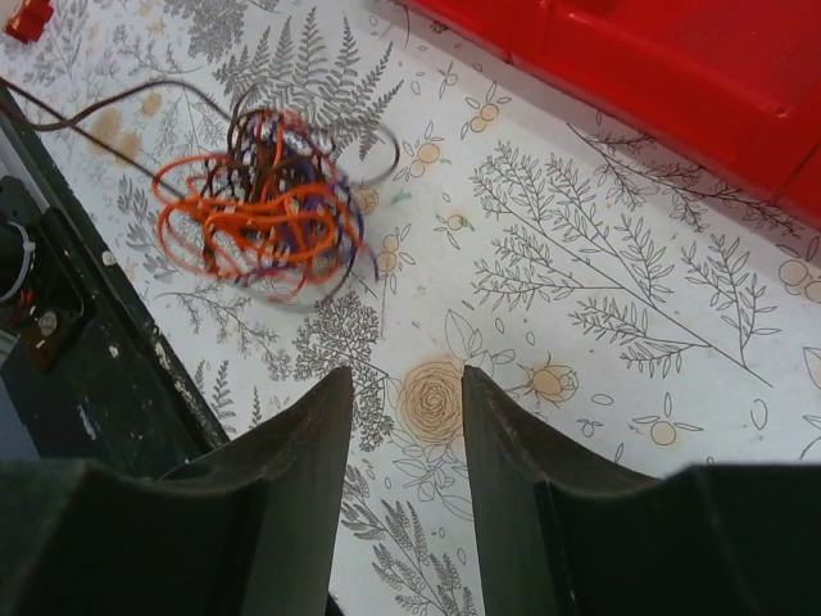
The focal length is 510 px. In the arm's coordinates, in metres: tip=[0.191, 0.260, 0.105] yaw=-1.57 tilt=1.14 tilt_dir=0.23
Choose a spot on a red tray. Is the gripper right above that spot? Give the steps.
Red tray: pixel (716, 77)
Going straight down, the gripper lands at: (496, 395)
Error right in the image ≈ 0.095 m
Error up in the image ≈ 0.100 m
Image right, in the arm's axes = (cos(yaw), sin(yaw)) = (cos(-1.57), sin(-1.57)) = (0.001, -1.000)
Image up, in the arm's axes = (-sin(yaw), cos(yaw)) = (1.000, 0.001)
Move = error right × image right + error up × image up = 0.095 × (0.001, -1.000) + 0.100 × (1.000, 0.001) = (0.100, -0.095) m
Target = tip + move = (0.191, 0.260) + (0.100, -0.095) = (0.291, 0.165) m
Length of the move = √(0.100² + (-0.095)²) = 0.138 m
Lined up (within 0.02 m)? 0.138 ≥ 0.02, so no
